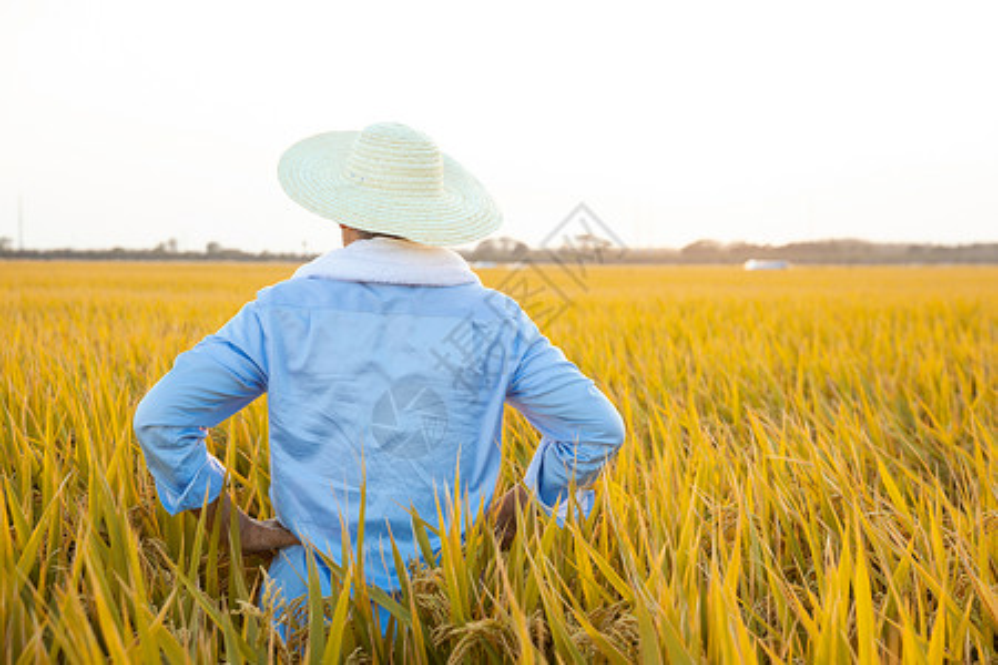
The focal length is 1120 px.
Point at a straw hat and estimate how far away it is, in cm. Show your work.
Location: (389, 185)
Edge pixels: (282, 156), (500, 213)
Size in the image = sqrt((500 - 282)**2 + (213 - 156)**2) = 225 px
True size ~ 40.0 cm
Distance from the camera = focal length * true size / size in the image = 1120 * 40.0 / 225 = 199.1 cm
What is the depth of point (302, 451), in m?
1.95
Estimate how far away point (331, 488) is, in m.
1.93
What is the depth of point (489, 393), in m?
1.98
